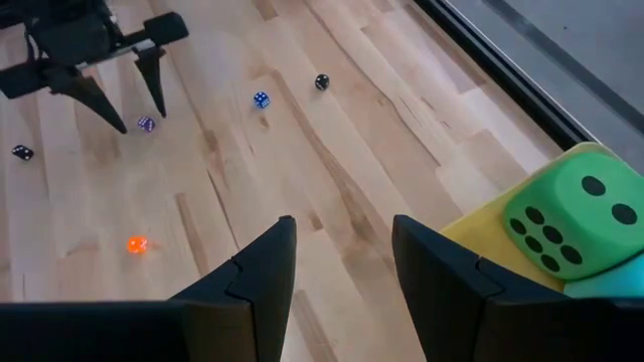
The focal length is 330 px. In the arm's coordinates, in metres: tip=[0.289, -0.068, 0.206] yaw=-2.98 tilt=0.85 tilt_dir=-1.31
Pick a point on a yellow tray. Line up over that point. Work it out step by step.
Yellow tray: pixel (483, 236)
Where the gripper would land: (359, 308)
Gap right in the picture ≈ 0.125 m
Gap up in the picture ≈ 0.065 m
Picture right, in the arm's axes = (cos(yaw), sin(yaw)) = (cos(-2.98), sin(-2.98)) = (-0.987, -0.161)
Picture up, in the arm's axes = (-sin(yaw), cos(yaw)) = (0.161, -0.987)
Move = gap right · picture right + gap up · picture up = 0.125 · (-0.987, -0.161) + 0.065 · (0.161, -0.987) = (-0.113, -0.084) m
Target = tip + move = (0.289, -0.068) + (-0.113, -0.084) = (0.176, -0.152) m
Distance to move = √((-0.113)² + (-0.084)²) = 0.141 m
Lined up before the move (within 0.02 m)? 0.141 ≥ 0.02, so no
